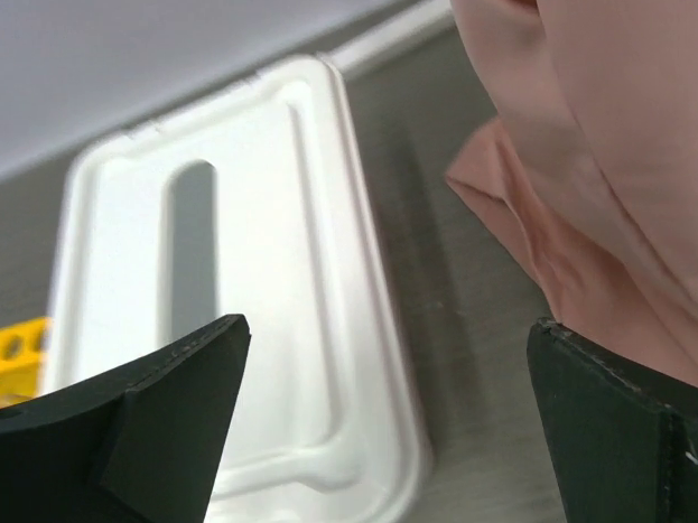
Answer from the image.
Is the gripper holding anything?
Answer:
No, nothing between its fingers
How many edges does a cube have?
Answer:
Twelve
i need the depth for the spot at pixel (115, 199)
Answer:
34.7 centimetres
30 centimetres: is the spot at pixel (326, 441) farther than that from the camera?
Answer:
No
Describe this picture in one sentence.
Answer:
Two dark gripper fingers reach over a grey surface with a white plastic lid or tray, a pinkish cloth and part of a yellow object on it.
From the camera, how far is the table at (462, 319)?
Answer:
36.8 centimetres
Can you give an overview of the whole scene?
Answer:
A white, rounded-corner plastic piece with a slot in it lies on a dark grey surface, with part of a yellow object with holes at the left edge. A pinkish cloth hangs or lies on the right, and a pale area fills the top left. Two dark gripper fingers come in from the bottom corners, open and empty.
